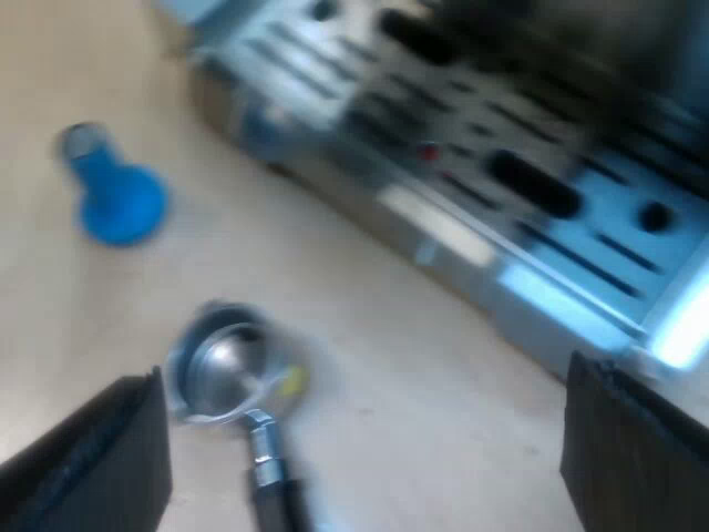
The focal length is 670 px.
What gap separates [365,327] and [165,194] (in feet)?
0.497

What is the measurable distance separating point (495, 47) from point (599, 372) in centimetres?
30.8

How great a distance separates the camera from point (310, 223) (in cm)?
40.0

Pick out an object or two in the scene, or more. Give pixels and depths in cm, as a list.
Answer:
- espresso machine [366, 183]: 34.7 cm
- wooden table [443, 421]: 34.5 cm
- blue tamper [111, 200]: 39.3 cm
- metal holder [227, 364]: 33.1 cm

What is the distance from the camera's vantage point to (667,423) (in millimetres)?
85

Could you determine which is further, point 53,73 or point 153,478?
point 53,73

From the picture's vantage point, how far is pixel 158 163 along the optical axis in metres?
0.426

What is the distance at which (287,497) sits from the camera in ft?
1.025

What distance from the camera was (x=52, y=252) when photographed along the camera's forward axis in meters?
0.404

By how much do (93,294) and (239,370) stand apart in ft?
0.387

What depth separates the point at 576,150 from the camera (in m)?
0.337

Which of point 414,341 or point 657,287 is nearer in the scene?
point 657,287

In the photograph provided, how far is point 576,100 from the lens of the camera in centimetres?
35.1

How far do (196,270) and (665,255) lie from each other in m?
0.248

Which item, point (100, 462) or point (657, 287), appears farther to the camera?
point (657, 287)

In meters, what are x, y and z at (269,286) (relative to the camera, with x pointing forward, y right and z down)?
(0.385, -0.054, 0.005)

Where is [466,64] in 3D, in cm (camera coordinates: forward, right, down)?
(36.9, 5.6, -11.6)

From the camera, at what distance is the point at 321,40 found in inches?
15.14
